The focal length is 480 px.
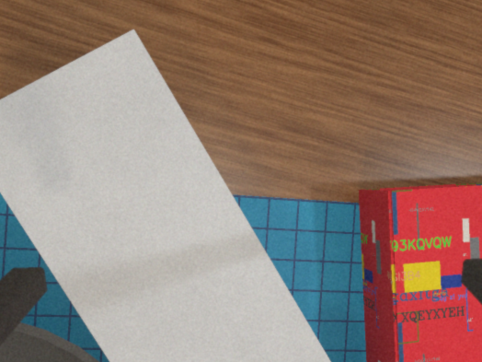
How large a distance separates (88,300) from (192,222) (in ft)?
0.13

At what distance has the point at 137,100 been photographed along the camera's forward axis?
0.16 meters

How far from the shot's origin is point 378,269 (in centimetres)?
19.7

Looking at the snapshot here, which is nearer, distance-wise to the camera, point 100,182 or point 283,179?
point 100,182

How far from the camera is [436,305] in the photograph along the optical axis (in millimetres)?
187

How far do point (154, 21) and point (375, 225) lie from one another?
0.407 ft

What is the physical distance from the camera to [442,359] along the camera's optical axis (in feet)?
0.61

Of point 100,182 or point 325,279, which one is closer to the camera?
point 100,182

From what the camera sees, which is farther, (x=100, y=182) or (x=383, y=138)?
(x=383, y=138)

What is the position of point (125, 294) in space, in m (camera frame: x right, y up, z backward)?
(-0.037, -0.036, -0.155)

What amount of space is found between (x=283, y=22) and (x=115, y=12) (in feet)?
0.23

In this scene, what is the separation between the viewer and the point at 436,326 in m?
0.19

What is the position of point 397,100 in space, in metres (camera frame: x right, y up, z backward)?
(0.071, 0.037, -0.217)

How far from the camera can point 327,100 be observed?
0.21 meters

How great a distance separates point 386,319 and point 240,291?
69 mm

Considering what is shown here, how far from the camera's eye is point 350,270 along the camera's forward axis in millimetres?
213

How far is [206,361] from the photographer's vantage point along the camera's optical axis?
15.9 centimetres
